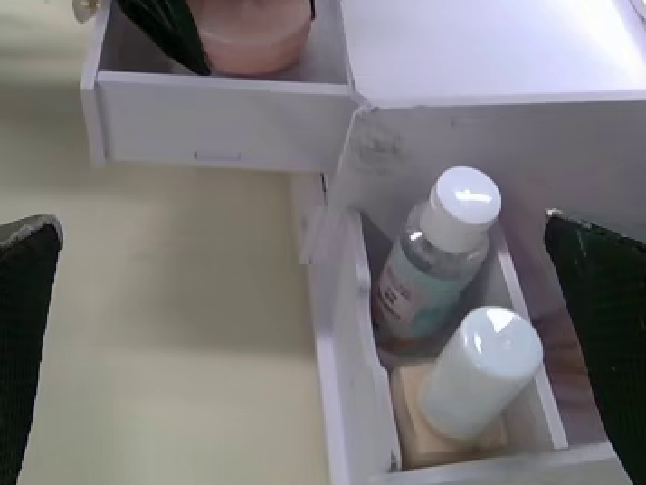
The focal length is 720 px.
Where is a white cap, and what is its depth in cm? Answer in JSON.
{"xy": [464, 209], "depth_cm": 22.3}
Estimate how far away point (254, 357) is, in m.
0.30
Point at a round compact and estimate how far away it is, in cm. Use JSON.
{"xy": [250, 13], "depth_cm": 29.1}
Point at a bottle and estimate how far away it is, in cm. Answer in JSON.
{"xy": [435, 259], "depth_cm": 23.7}
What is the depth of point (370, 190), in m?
0.28
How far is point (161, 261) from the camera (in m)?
0.32
